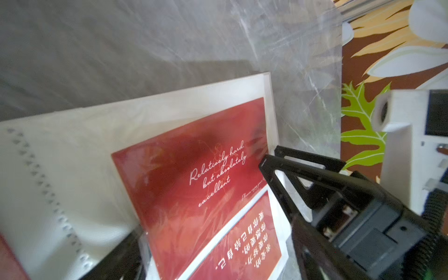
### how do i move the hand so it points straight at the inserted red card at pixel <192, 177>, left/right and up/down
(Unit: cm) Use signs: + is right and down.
[-2.3, -1.0]

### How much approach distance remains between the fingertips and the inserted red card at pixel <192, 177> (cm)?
3.2

